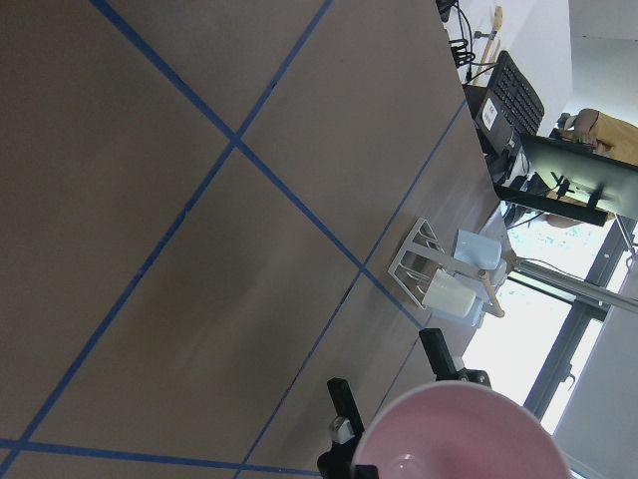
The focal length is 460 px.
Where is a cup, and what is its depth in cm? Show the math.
Position in the image: (477, 249)
Edge pixels: (454, 243), (499, 258)
Apparent span = √((499 - 454)² + (258 - 243)²) = 47 px
Real span ≈ 8.9 cm
Distance from the camera = focal length × real span / apparent span = 460 × 8.9 / 47 = 87.1 cm
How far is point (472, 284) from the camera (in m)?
0.97
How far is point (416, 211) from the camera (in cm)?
93.0
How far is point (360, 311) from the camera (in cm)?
90.3
